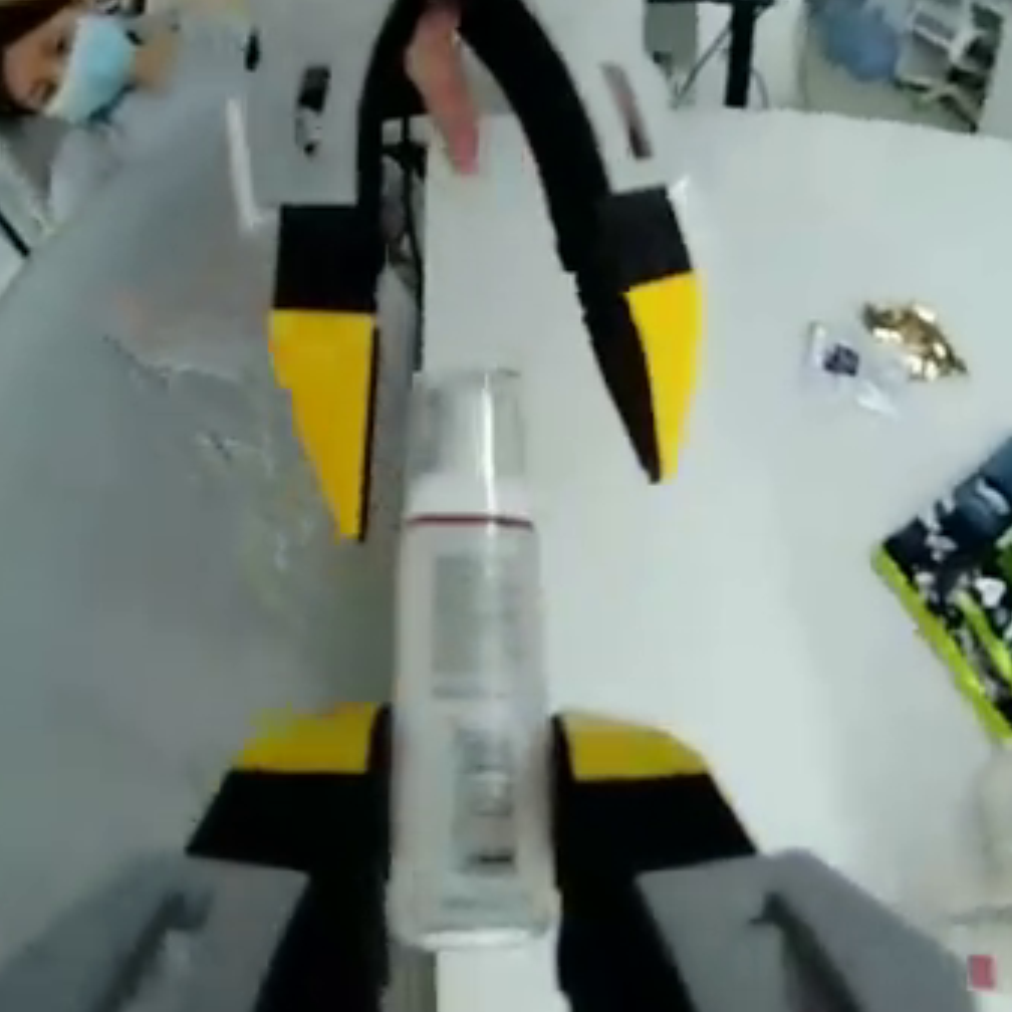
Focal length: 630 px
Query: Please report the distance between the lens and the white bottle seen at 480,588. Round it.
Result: Looks like 12 centimeters.
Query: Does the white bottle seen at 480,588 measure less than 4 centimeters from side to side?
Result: yes
